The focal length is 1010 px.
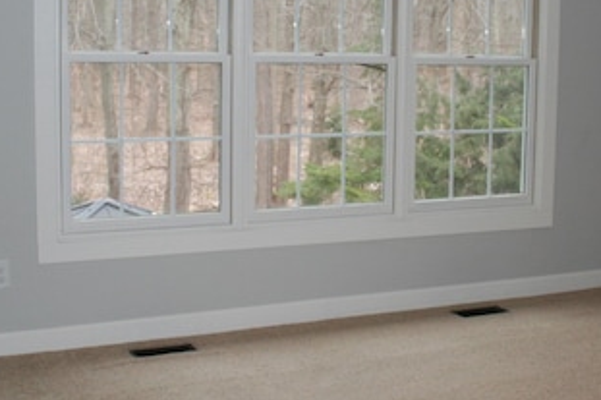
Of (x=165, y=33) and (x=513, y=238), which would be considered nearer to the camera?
(x=165, y=33)

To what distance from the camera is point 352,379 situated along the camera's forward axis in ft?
13.5

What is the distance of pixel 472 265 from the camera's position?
530 cm

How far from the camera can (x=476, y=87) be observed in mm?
5262

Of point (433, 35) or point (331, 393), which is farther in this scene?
point (433, 35)

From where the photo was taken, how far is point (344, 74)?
16.2 ft

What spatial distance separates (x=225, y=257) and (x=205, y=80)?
831mm

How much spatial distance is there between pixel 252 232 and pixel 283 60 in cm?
82

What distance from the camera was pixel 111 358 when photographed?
440 cm

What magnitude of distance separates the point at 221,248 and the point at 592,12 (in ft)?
7.86

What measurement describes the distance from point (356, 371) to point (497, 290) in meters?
1.41

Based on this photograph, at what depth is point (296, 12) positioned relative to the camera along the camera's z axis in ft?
15.6

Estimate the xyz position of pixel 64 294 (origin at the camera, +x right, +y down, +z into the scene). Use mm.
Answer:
(-1025, 410, 4504)

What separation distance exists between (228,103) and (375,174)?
2.90 ft

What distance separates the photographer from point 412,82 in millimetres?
5033

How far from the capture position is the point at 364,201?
16.7ft

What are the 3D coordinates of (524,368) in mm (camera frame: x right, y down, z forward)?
(949, 711, 4266)

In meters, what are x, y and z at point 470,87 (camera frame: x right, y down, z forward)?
(0.89, -0.59, 5.25)

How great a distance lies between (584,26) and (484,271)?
4.71 ft

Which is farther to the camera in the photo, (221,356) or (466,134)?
(466,134)

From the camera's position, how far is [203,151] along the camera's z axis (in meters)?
4.71
